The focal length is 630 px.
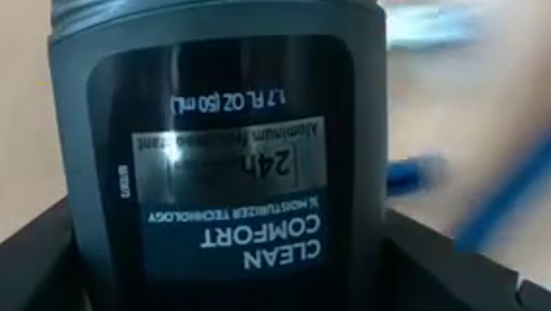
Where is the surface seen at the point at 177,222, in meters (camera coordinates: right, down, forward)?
(-0.012, 0.008, 0.076)

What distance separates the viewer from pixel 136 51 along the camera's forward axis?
0.239 ft

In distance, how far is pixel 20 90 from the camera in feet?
0.758

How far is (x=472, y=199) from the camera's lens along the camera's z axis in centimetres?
22.4

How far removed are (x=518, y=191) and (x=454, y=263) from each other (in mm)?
151

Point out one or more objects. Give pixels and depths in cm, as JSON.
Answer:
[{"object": "grey deodorant", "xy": [218, 63], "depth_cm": 7.3}]

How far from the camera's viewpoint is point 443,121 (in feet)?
0.742

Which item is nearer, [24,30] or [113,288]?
[113,288]

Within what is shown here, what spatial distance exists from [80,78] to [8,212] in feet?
0.569

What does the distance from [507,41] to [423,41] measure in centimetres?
2.9

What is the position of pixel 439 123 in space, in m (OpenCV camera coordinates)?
(0.054, -0.011, 0.226)

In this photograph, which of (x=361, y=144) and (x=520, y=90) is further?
(x=520, y=90)

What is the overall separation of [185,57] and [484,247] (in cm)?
17.4

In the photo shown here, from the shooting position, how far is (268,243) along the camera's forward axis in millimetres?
78

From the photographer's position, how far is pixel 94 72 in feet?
0.247

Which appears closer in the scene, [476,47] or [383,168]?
[383,168]

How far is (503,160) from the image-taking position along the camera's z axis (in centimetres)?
22.5

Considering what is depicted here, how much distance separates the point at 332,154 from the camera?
81mm
